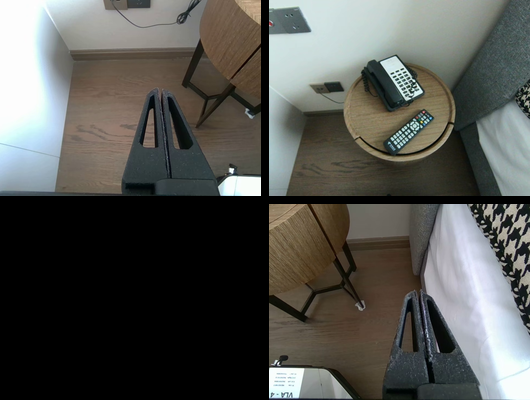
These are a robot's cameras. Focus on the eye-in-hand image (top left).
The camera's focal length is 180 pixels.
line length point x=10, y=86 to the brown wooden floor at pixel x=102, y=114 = 0.420 m
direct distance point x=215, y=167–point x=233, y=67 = 0.540 m
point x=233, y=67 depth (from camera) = 0.384 m
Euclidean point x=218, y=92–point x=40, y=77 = 0.816 m
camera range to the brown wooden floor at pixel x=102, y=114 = 0.881 m
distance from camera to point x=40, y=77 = 0.677 m
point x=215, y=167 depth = 0.744 m
